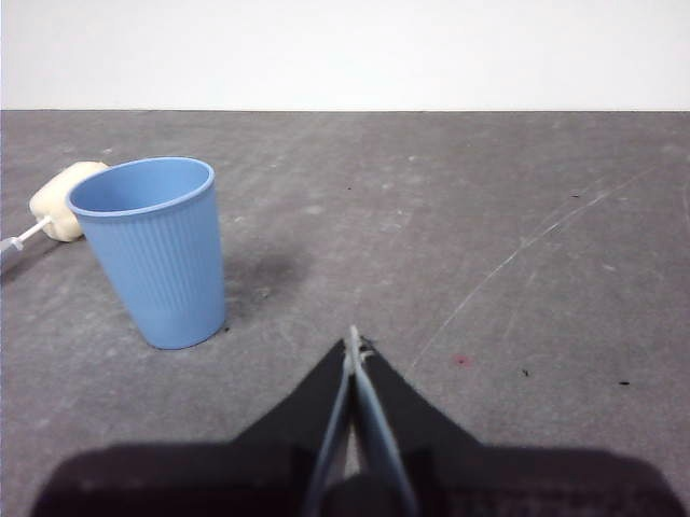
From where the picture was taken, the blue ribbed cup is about 25 centimeters away.
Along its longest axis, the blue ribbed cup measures 12 centimeters.
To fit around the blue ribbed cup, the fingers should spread 7 centimeters.
